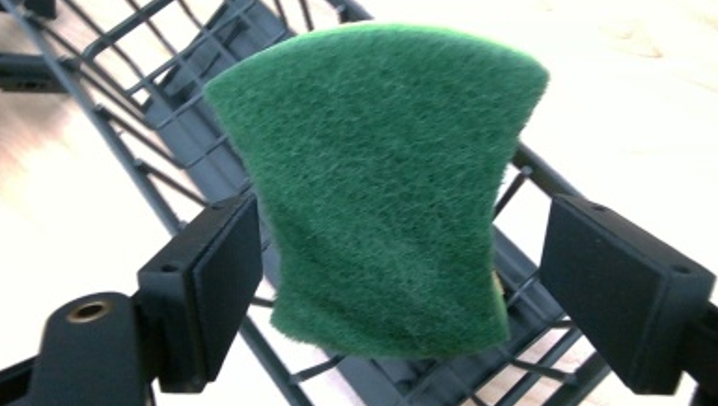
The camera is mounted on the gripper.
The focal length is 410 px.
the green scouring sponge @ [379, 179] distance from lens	9.8 centimetres
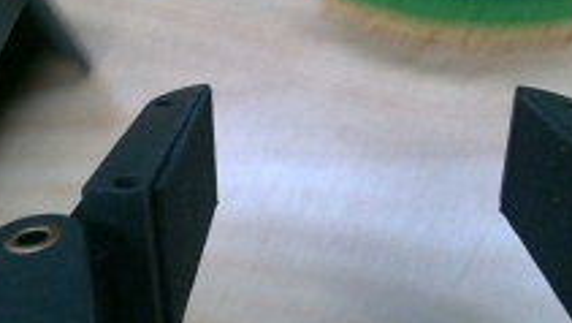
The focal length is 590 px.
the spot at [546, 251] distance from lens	8.9 centimetres
